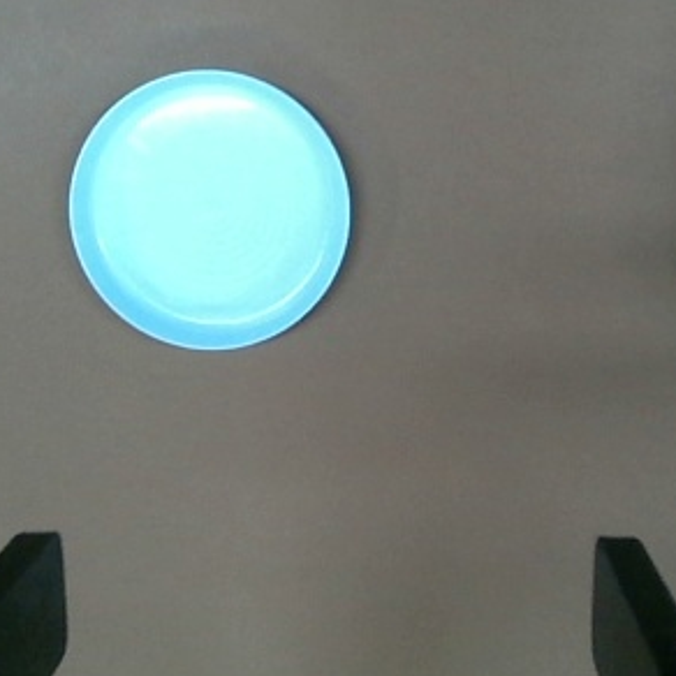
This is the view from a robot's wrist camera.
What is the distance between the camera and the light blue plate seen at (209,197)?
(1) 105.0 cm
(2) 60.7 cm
2
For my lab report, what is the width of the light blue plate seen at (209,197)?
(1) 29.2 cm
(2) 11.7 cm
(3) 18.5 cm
3
